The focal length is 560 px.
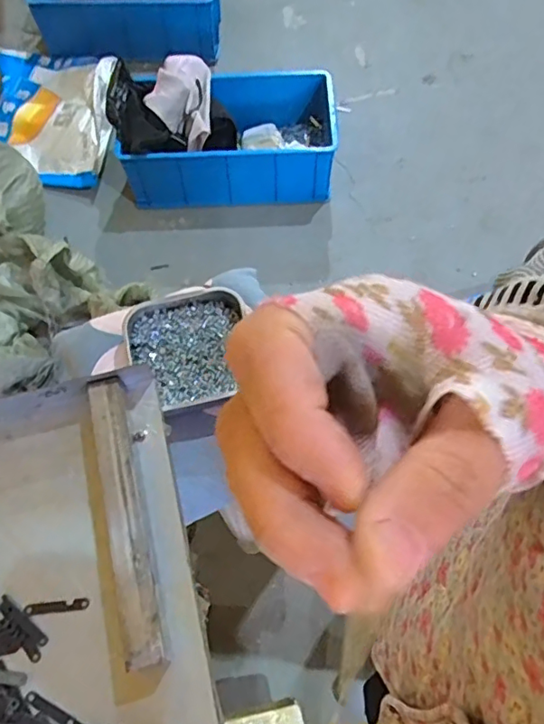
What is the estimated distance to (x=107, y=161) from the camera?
1.665 metres

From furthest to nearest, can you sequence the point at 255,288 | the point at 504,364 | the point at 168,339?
the point at 255,288, the point at 168,339, the point at 504,364

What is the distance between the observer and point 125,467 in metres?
0.467

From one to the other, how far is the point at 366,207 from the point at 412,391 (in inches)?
63.67

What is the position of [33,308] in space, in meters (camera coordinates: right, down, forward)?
(-0.619, -0.140, 1.445)

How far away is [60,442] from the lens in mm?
507

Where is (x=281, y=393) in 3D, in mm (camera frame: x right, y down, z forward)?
(2, 7, 123)

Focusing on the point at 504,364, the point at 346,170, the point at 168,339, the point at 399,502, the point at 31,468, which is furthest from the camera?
the point at 346,170

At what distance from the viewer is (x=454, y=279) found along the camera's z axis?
1.643m

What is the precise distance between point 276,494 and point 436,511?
1.38 inches

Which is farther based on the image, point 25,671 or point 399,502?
point 25,671

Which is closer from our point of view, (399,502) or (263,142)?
(399,502)

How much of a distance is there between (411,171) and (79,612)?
1522 mm

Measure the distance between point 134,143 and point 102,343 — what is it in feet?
2.872

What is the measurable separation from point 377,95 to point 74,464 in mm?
1720

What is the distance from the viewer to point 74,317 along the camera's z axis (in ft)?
4.833

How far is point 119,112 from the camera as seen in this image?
146.1 cm

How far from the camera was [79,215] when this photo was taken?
1640 mm

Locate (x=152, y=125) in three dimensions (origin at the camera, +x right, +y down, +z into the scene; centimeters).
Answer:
(-32.3, -63.8, 150.0)

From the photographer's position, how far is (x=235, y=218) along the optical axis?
1617 mm

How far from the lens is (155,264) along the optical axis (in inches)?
61.30

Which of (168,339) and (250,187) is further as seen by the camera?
(250,187)

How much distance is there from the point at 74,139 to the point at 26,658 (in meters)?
1.596
